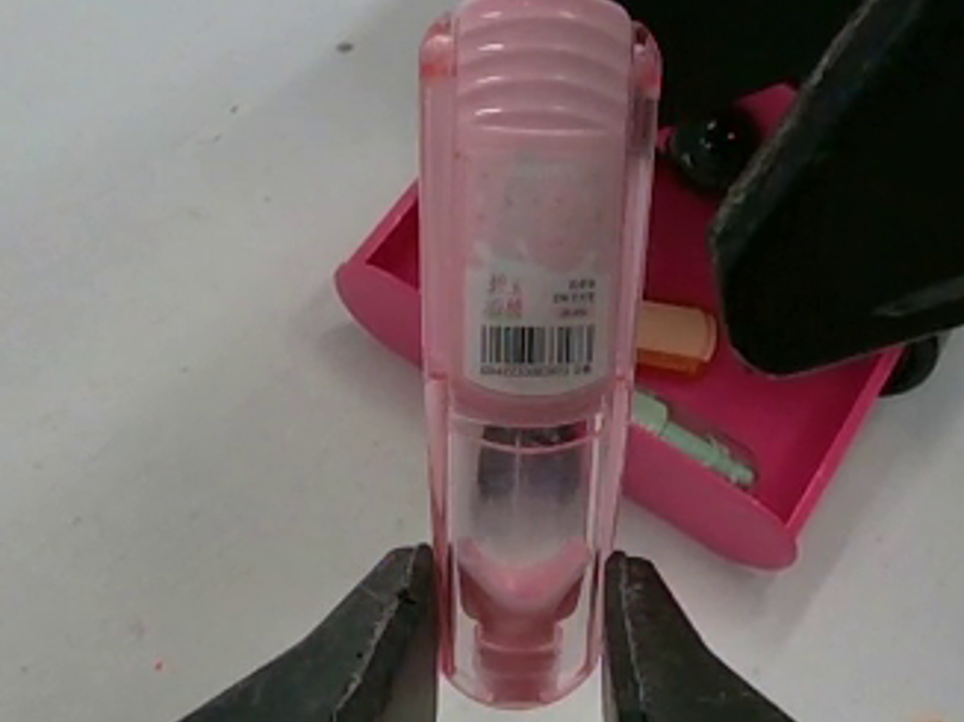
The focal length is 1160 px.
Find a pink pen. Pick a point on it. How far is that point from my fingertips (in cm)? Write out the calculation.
Where the fingertips would meet: pixel (523, 583), depth ~ 14.9 cm
Pink pen: pixel (538, 72), depth ~ 12.0 cm
Ahead = object depth - fingertip depth = 12.0 - 14.9 = -2.9 cm
Right of the fingertips ~ 0.3 cm
Down from the fingertips ~ -5.6 cm
Straight-line distance = sqrt(ahead**2 + right**2 + down**2) = sqrt((-2.9)**2 + 0.3**2 + (-5.6)**2) = 6.3 cm
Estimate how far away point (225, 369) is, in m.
0.40
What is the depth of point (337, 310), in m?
0.42
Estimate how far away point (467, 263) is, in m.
0.13
